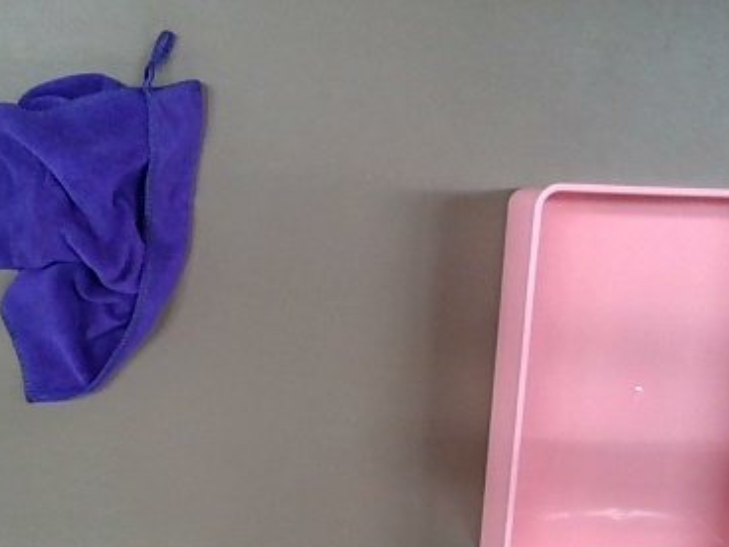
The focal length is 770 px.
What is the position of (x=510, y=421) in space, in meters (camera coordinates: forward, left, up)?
(0.519, -0.099, -0.101)

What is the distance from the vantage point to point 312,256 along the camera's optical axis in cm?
56.0

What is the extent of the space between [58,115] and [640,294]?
431 mm

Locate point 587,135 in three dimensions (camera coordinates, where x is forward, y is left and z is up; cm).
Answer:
(55.7, -15.6, 9.5)

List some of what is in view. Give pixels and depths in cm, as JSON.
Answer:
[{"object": "pink bin", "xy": [516, 389], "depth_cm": 51.1}, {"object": "cloth", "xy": [70, 230], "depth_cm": 52.7}]

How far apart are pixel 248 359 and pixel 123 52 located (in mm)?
231

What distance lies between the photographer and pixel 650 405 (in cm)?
59.4

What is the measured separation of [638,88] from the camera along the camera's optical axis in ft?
1.819

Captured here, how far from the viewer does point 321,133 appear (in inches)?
21.48

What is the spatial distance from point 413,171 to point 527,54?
0.360 ft

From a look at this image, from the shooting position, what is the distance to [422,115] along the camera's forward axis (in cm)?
54.8

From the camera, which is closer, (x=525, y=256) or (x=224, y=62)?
(x=525, y=256)

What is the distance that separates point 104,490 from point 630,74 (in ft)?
1.625

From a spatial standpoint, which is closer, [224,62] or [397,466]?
[224,62]

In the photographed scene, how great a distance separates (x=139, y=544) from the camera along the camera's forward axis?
59.0 centimetres

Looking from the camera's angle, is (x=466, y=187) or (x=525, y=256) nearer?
(x=525, y=256)

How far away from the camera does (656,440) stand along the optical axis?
0.600 meters

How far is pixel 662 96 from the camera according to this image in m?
0.557
